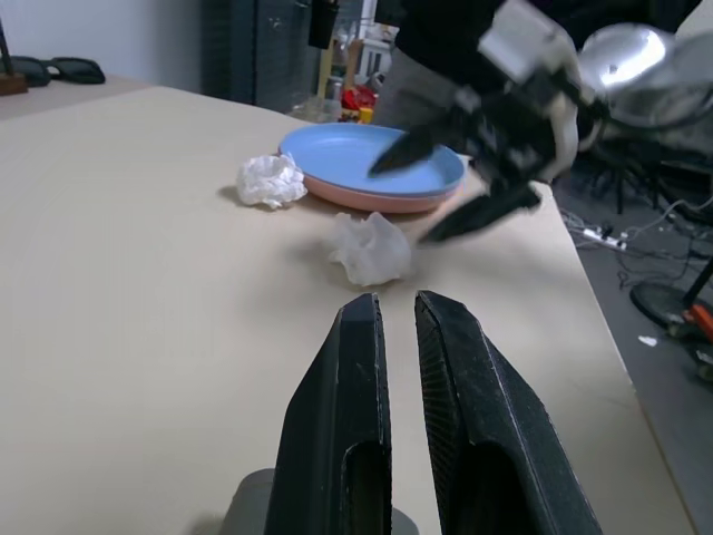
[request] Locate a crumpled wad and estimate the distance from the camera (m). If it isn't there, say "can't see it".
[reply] (x=372, y=246), 0.300 m
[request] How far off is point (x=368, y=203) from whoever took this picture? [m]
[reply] 0.395 m.
